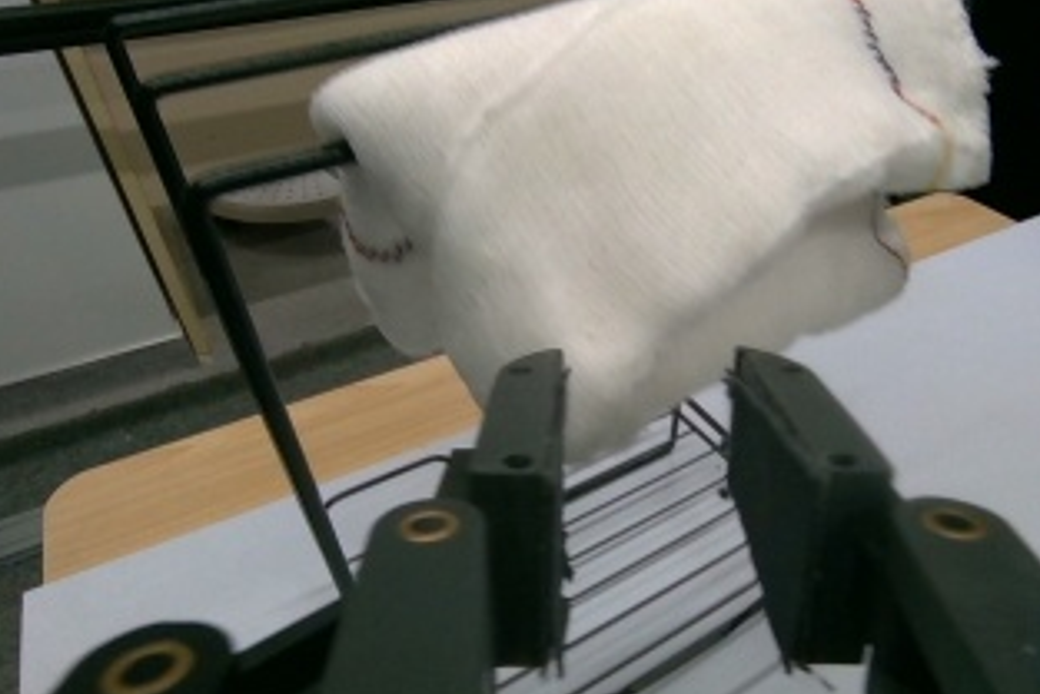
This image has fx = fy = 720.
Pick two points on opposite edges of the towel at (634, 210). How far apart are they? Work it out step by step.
True span ≈ 13.9 cm
Edge pixels: (363, 294), (986, 102)
Apparent span = √((986 - 363)² + (294 - 102)²) = 652 px
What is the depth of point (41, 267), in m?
1.18
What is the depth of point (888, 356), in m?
0.49
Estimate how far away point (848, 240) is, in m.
0.15
